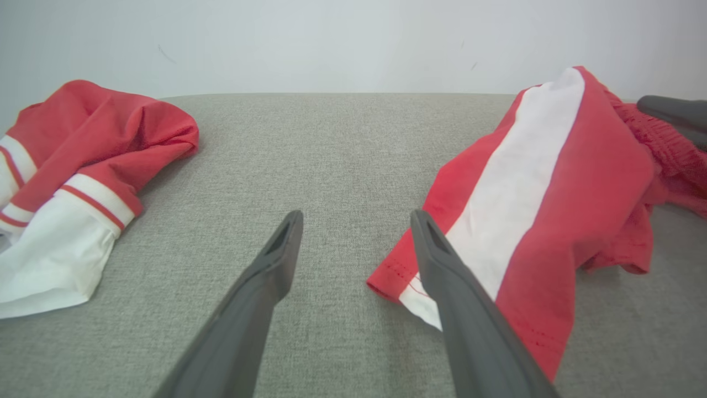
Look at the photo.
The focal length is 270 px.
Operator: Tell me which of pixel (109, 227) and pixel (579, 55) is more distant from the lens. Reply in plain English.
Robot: Pixel (579, 55) is further away.
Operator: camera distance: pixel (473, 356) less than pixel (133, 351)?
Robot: yes
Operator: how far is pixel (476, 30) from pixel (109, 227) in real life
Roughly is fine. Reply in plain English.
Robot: Around 62 cm, point to point.
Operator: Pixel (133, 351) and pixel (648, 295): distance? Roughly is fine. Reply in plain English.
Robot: Around 29 cm.
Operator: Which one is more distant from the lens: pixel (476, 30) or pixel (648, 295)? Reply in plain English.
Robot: The farther one is pixel (476, 30).
